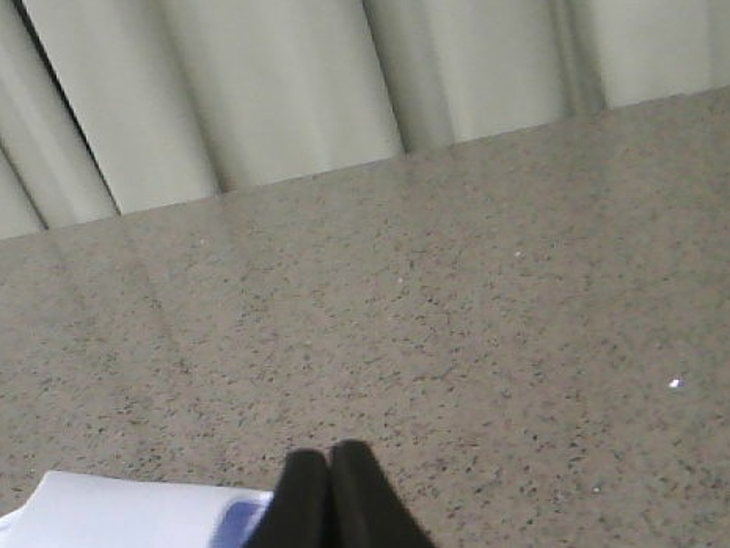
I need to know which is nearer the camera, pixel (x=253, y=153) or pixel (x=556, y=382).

pixel (x=556, y=382)

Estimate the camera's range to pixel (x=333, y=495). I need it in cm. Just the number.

9.5

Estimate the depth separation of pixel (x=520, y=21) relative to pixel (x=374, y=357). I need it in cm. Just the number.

19.7

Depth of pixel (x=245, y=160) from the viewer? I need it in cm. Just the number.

68.7

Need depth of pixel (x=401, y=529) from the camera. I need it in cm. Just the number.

8.7

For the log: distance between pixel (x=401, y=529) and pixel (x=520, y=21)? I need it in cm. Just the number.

58.9

